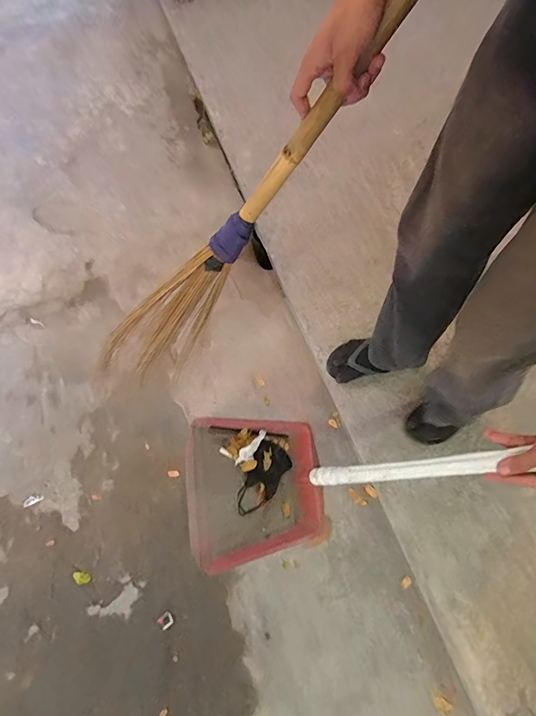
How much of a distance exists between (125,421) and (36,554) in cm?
39.0

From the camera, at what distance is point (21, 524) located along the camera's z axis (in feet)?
3.423

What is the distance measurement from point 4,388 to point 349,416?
3.322 feet

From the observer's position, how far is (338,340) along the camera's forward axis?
1.162 m

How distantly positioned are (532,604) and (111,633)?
0.990 meters

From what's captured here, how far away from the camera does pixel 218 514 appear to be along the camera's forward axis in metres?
0.745

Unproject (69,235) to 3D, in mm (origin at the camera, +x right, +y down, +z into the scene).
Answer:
(-666, -412, 1339)

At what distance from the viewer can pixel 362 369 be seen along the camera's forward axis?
1061 millimetres

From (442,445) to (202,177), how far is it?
118.1 centimetres

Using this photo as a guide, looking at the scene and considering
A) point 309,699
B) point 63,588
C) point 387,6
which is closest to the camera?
point 387,6

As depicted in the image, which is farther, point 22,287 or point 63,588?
point 22,287

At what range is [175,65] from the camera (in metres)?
1.691

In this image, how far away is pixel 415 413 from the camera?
1030 mm

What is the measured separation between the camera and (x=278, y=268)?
1246mm

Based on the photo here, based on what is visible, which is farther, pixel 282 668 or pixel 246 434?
pixel 282 668

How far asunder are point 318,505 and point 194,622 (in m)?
0.463

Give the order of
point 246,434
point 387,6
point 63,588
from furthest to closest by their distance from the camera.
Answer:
point 63,588
point 246,434
point 387,6

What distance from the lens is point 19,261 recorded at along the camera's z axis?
4.309ft

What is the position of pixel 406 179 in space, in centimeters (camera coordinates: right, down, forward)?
(46.8, -60.1, 134.5)

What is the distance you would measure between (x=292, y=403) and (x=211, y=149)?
1.003 m

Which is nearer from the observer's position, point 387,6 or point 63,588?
point 387,6

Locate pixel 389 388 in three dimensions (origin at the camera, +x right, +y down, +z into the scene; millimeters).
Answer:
(334, 83, 1097)

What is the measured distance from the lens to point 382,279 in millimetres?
1225
